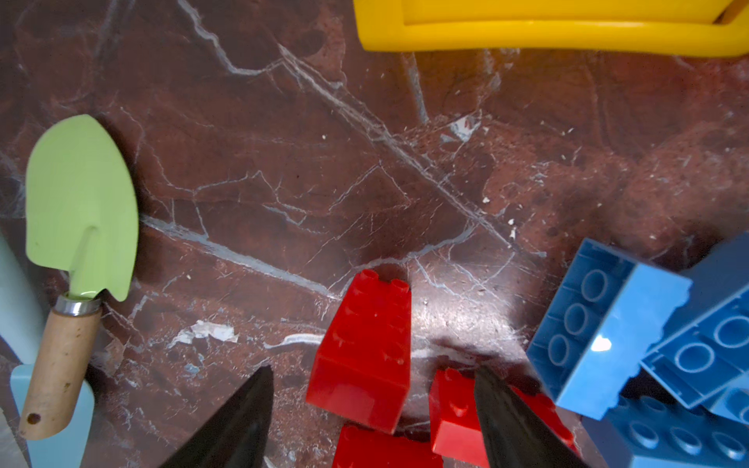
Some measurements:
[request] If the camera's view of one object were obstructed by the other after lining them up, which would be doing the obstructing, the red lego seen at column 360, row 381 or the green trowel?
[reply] The red lego.
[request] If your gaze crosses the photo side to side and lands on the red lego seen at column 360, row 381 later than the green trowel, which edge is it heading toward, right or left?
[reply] Right.
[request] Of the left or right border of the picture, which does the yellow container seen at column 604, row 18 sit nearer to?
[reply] Right.
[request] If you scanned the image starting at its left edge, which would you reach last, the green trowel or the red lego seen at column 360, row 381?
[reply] The red lego.
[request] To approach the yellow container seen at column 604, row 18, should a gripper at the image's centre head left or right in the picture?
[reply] Right.
